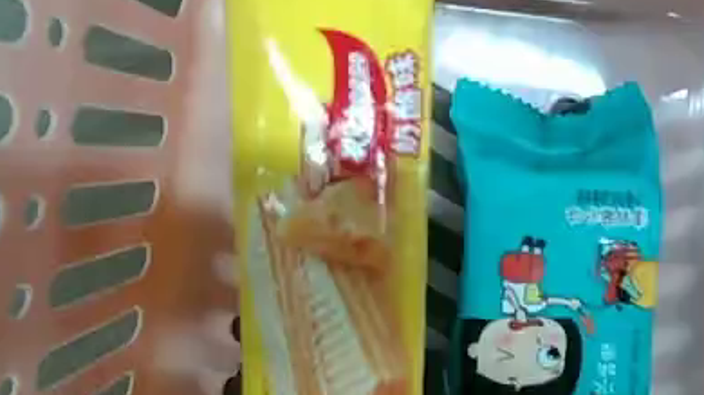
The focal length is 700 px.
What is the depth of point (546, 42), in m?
0.198
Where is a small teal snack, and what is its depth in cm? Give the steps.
Pixel: (556, 275)
Opposite edges: (463, 270), (658, 272)
Span in the image = sqrt((658 - 463)^2 + (272 - 270)^2) = 195 px
Physical span: about 4.6 cm
Depth = focal length * physical span / span in the image = 700 * 4.6 / 195 = 16.5 cm
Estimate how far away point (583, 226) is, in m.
0.164
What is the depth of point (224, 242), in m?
0.198
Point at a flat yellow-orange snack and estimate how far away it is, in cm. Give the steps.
Pixel: (334, 206)
Opposite edges: (233, 218), (426, 218)
Span in the image = 426 - 233 = 193 px
Physical span: about 2.7 cm
Depth = focal length * physical span / span in the image = 700 * 2.7 / 193 = 9.8 cm
